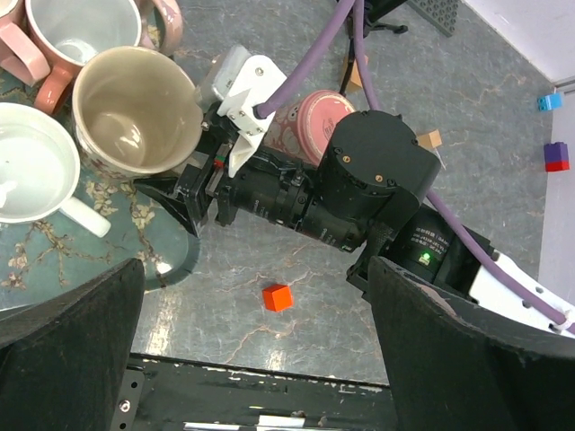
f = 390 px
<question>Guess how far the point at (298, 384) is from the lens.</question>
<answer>503 mm</answer>
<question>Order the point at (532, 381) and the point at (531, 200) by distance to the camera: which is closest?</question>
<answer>the point at (532, 381)</answer>
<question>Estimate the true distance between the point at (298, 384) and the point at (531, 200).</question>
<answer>659 mm</answer>
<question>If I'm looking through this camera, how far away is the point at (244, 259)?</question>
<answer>470 mm</answer>
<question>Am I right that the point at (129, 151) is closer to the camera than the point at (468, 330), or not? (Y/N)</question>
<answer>N</answer>
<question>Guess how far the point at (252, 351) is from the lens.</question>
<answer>469 mm</answer>
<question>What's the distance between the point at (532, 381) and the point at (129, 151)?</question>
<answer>376 mm</answer>
